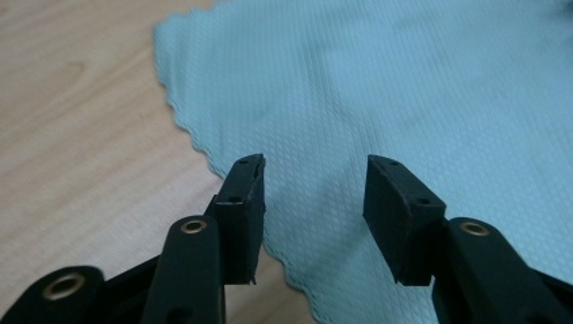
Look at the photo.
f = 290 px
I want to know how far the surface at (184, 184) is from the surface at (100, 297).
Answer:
about 0.067 m
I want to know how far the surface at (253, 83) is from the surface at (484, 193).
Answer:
about 0.111 m
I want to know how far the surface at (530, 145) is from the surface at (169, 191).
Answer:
about 0.155 m
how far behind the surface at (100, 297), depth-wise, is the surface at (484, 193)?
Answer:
about 0.063 m
